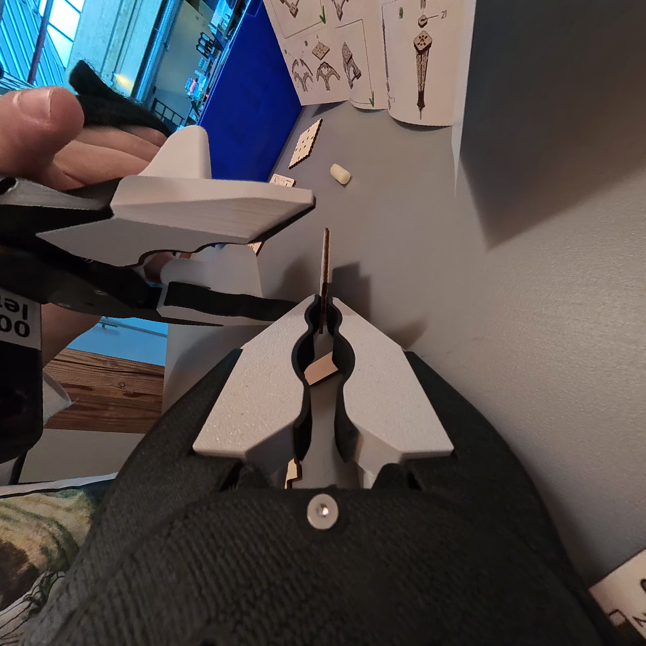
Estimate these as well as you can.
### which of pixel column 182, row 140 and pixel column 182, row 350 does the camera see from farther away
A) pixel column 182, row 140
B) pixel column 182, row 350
B) pixel column 182, row 350

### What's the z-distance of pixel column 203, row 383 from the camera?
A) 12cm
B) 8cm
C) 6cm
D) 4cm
B) 8cm

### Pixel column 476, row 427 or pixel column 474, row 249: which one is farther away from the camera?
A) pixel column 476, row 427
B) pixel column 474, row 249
B) pixel column 474, row 249

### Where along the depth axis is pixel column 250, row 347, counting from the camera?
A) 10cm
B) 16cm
A) 10cm

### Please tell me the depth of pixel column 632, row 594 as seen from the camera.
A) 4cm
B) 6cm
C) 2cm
B) 6cm

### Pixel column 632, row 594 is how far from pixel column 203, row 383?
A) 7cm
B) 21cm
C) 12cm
C) 12cm

